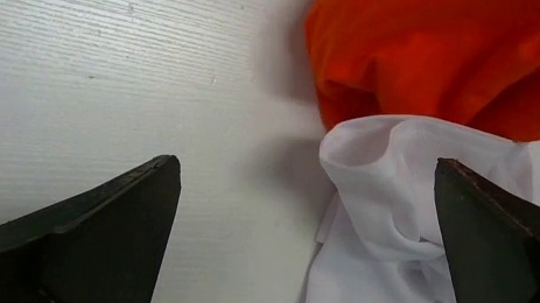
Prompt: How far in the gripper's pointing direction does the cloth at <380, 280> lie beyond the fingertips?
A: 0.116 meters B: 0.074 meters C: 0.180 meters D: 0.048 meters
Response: D

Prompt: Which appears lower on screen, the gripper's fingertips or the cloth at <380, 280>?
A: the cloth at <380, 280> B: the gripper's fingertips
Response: A

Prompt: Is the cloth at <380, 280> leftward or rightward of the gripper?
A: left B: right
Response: B

